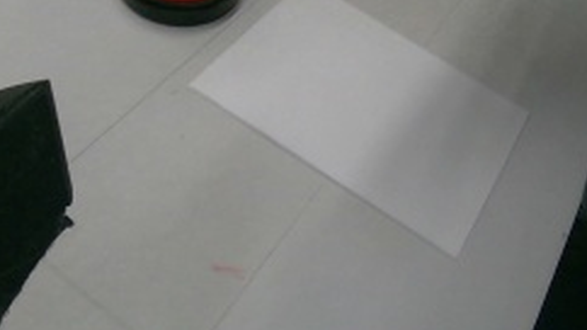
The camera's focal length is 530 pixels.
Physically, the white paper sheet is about 147 mm in length.
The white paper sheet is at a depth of 266 mm.
